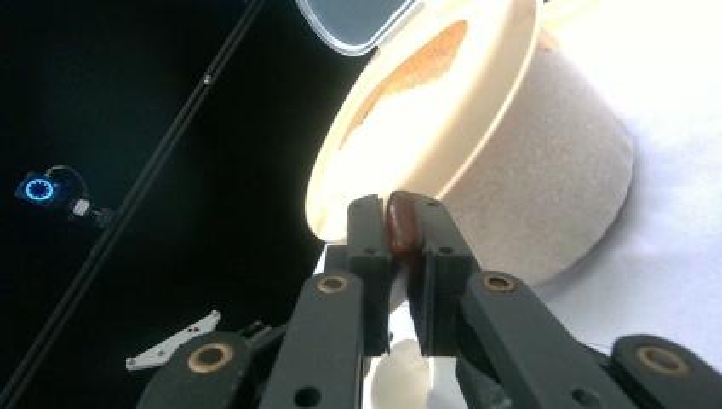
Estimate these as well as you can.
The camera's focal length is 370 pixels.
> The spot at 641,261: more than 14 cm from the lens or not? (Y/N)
Y
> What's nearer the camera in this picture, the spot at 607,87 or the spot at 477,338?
the spot at 477,338
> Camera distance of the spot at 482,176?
17.8 cm
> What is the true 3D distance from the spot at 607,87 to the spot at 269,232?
112.2 cm
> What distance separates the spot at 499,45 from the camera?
16.1 cm
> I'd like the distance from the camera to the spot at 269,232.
127.1 cm
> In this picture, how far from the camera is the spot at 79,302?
99.3 cm
